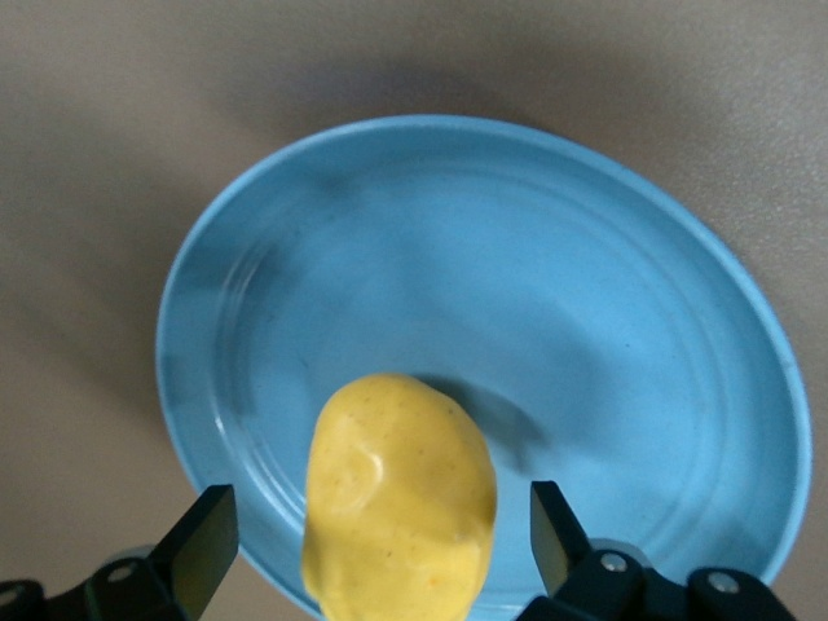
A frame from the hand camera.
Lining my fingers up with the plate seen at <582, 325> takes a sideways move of 60 mm right.
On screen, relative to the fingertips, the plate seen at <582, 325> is higher.
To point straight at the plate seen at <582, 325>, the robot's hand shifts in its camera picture up.
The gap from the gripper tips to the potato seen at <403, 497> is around 31 mm.
